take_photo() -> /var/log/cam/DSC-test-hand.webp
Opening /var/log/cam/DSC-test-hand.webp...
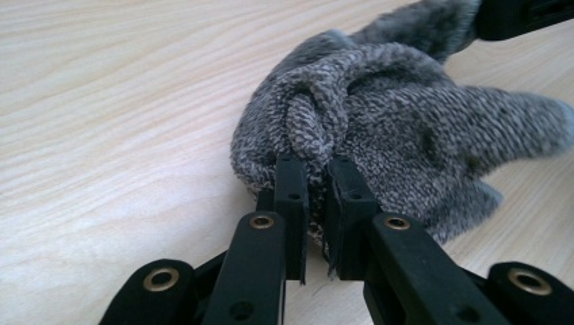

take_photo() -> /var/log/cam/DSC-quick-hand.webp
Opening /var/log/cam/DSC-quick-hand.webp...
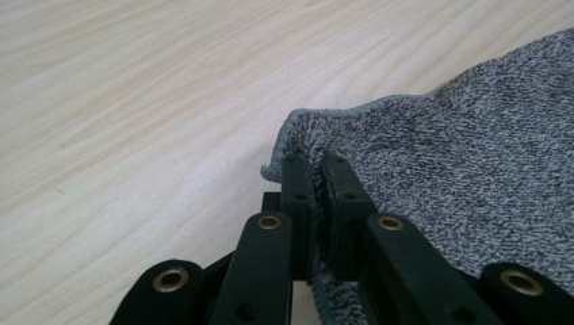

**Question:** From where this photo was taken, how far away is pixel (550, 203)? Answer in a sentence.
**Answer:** From where the picture was taken, pixel (550, 203) is about 12.9 centimetres away.

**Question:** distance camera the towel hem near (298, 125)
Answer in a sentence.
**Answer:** The camera sees the towel hem near (298, 125) at a depth of 12.4 centimetres.

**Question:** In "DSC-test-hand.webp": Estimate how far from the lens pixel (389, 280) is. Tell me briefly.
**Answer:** Along the camera's viewing axis, pixel (389, 280) is 6.1 centimetres out.

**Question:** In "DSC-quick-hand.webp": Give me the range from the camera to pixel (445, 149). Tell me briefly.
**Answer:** Pixel (445, 149) is at a depth of 14.7 centimetres.

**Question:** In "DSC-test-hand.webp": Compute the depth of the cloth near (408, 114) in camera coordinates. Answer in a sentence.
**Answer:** From the lens, the cloth near (408, 114) is about 9.4 centimetres away.

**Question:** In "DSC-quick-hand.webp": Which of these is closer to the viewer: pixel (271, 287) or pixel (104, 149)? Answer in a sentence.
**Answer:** Between pixel (104, 149) and pixel (271, 287), the nearer to the camera turns out to be pixel (271, 287).

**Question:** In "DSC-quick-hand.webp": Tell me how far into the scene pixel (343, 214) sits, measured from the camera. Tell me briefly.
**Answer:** The scene depth at pixel (343, 214) is 7.8 centimetres.

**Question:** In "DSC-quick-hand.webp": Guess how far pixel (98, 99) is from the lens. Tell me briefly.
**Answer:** Measured from the camera, pixel (98, 99) is 17.9 centimetres away.

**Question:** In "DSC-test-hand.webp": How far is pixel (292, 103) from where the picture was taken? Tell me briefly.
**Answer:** The distance from the camera to pixel (292, 103) is 9.8 centimetres.

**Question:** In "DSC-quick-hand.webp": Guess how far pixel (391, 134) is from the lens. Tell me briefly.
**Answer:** Along the camera's viewing axis, pixel (391, 134) is 14.6 centimetres out.

